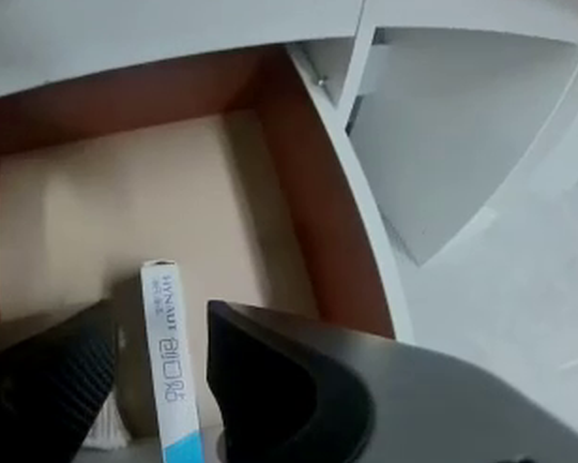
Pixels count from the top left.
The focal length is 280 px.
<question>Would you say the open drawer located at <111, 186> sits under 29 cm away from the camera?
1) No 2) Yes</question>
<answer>2)</answer>
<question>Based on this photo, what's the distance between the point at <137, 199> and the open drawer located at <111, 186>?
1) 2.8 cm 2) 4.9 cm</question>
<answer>1)</answer>
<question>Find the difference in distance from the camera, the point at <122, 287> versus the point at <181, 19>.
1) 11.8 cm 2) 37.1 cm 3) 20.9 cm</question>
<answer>1)</answer>
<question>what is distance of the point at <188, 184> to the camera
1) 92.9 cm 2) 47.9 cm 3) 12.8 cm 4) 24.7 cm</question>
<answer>4)</answer>
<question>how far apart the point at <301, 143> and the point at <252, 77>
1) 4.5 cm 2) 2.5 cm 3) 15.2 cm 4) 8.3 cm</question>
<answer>4)</answer>
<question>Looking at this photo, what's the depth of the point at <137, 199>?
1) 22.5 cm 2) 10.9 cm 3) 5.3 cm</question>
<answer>1)</answer>
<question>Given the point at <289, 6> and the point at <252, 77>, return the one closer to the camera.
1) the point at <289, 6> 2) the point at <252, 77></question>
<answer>1)</answer>
